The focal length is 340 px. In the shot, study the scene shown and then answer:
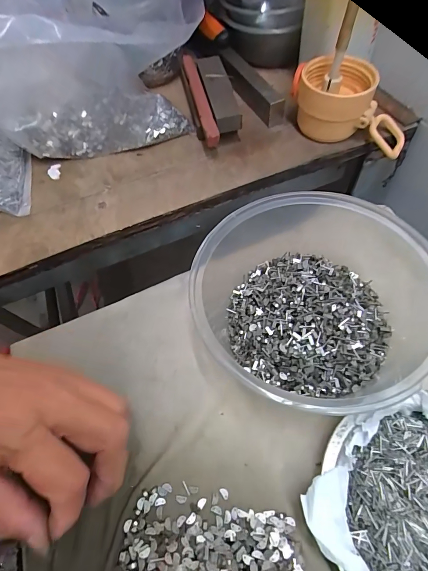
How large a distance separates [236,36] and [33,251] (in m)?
0.29

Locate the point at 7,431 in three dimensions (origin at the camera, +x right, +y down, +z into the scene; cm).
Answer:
(-9.2, 6.5, 14.9)

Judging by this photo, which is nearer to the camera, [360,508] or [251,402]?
[360,508]

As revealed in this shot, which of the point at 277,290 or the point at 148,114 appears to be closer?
the point at 277,290

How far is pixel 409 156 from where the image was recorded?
344mm

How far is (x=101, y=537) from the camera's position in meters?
0.19

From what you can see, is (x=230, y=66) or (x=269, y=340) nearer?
(x=269, y=340)

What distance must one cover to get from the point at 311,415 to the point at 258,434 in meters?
0.04

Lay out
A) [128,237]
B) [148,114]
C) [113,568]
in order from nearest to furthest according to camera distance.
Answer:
1. [113,568]
2. [128,237]
3. [148,114]

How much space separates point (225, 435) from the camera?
0.710ft

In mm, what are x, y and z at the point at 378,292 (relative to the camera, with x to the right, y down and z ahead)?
(114, 5, 232)

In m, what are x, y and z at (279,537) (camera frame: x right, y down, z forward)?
(0.036, 0.138, 0.184)

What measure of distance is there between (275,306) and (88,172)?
226 millimetres

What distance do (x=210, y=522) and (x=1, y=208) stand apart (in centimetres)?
29.7

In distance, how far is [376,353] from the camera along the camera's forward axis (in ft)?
0.69

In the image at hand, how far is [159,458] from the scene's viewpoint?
21.0 centimetres

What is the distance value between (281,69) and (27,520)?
1.499ft

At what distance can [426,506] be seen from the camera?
187 millimetres

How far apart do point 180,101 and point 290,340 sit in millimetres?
324

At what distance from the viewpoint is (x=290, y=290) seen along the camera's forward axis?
229 mm

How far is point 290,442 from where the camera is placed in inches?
8.37

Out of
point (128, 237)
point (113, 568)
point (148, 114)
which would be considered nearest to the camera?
point (113, 568)

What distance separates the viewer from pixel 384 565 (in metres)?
0.17
